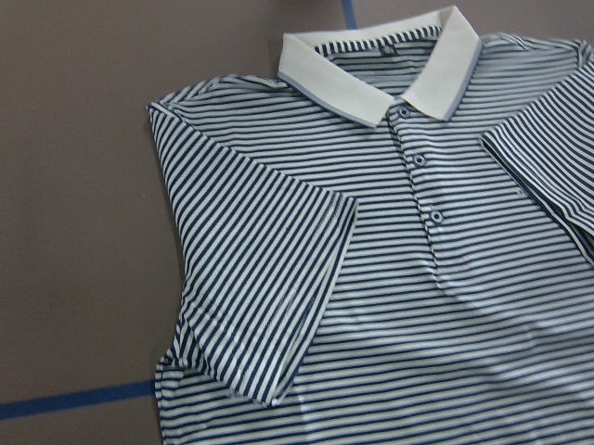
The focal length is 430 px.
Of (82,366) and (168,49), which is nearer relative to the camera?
(82,366)

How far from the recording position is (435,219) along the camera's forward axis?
1.130ft

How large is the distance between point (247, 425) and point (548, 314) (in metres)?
0.23

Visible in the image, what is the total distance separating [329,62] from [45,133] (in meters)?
0.24

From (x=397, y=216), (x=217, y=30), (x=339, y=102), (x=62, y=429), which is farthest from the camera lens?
(x=217, y=30)

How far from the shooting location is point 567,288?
0.33 meters

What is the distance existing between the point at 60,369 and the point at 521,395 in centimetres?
31.5

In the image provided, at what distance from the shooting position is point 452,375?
303mm

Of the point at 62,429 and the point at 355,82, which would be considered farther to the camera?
the point at 355,82

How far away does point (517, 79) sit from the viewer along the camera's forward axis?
408mm

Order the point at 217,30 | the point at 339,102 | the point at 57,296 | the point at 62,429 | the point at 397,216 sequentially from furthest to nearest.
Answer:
the point at 217,30 → the point at 339,102 → the point at 397,216 → the point at 57,296 → the point at 62,429

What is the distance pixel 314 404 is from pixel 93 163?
24.6cm

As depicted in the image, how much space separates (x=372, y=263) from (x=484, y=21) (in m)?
0.29

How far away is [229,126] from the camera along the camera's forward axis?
0.36 metres

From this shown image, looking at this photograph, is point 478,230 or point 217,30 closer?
point 478,230

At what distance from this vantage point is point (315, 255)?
0.32m

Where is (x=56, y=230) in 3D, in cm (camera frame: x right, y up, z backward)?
(-17.8, -0.4, -31.8)

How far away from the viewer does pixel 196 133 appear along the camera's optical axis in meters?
0.35

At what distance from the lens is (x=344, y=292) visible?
317 mm

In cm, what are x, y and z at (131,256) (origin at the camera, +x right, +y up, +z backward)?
(-12.2, -2.3, -31.6)

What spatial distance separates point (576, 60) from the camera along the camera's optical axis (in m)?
0.42

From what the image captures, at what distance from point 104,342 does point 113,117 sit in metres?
0.18

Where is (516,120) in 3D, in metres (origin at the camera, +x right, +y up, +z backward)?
(0.197, 0.094, -0.388)
